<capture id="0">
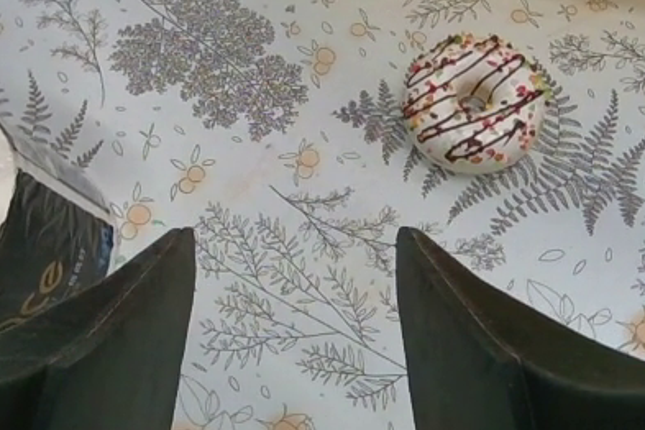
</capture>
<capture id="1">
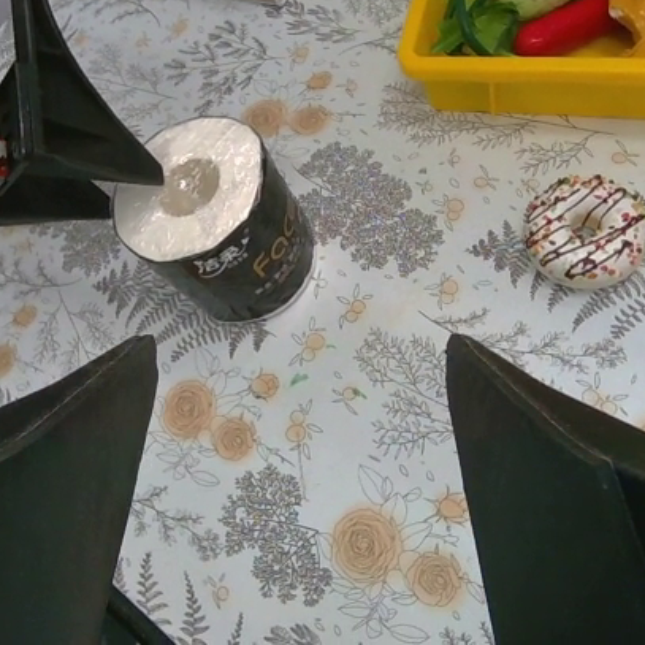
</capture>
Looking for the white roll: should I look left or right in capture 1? left
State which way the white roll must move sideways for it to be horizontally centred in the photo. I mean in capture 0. right
